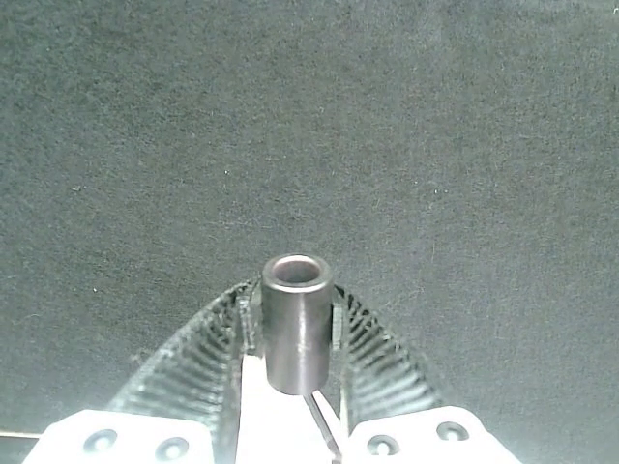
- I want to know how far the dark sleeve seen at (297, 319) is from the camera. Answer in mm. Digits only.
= 117
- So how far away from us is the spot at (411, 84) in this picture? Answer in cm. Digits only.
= 22.0
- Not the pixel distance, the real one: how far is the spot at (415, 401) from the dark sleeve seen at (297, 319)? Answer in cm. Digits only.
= 4.0
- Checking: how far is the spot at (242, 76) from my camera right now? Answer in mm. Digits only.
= 215
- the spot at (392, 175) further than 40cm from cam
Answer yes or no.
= no
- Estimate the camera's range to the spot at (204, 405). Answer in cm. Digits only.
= 8.6
